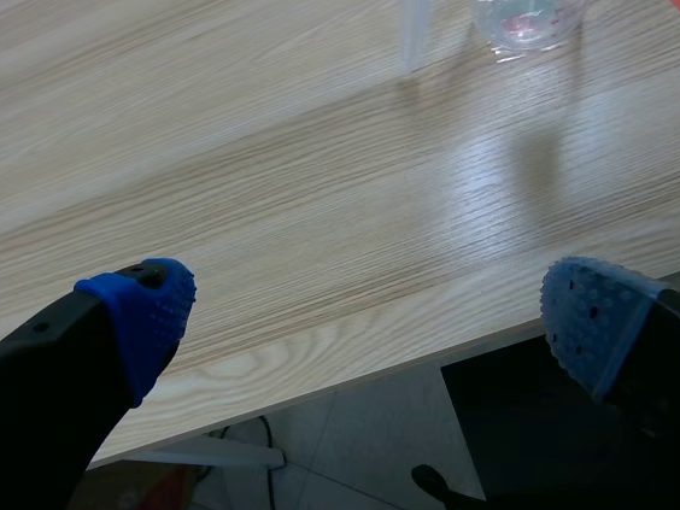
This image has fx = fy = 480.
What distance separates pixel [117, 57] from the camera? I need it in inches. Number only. 17.7
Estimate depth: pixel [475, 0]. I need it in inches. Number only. 12.9
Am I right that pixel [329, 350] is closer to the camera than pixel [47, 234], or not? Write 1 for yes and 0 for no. 1
